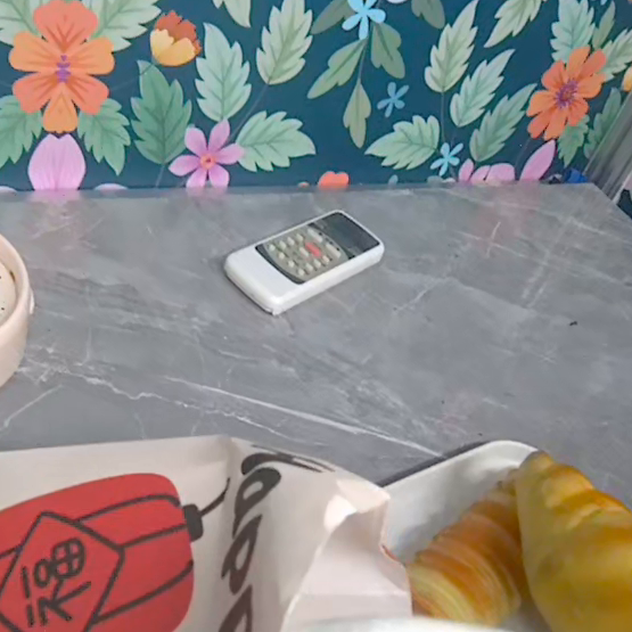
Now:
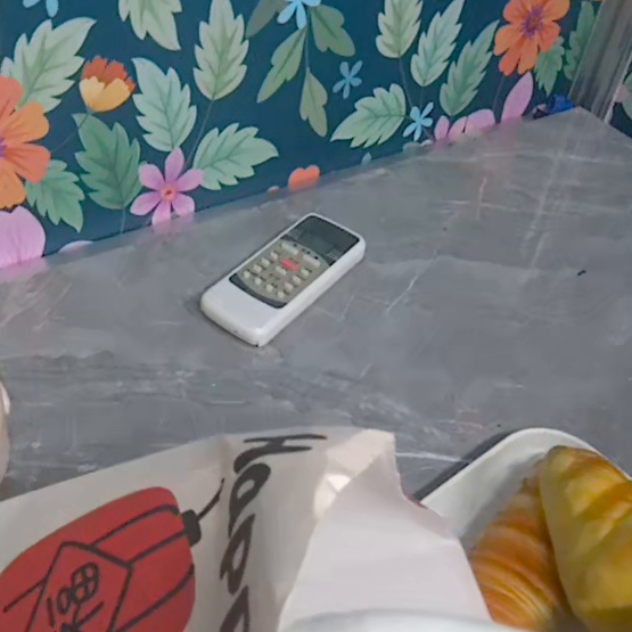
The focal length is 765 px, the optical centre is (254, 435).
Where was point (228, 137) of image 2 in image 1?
[273, 123]
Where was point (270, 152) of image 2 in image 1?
[308, 148]
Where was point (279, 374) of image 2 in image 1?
[287, 343]
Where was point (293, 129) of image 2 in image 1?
[333, 132]
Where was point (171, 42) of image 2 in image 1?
[242, 18]
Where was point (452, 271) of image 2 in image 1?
[458, 293]
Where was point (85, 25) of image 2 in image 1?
out of view
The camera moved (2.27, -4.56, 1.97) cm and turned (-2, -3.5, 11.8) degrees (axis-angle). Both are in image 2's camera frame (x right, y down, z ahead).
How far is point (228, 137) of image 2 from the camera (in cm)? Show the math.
Match in image 1: (273, 123)
Lens distortion: small, but non-square pixels can throw off triangulation
Depth by eye ≈ 59.2 cm
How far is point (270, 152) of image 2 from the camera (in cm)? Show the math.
Match in image 1: (308, 148)
Lens distortion: small, but non-square pixels can throw off triangulation
Depth by eye ≈ 62.1 cm
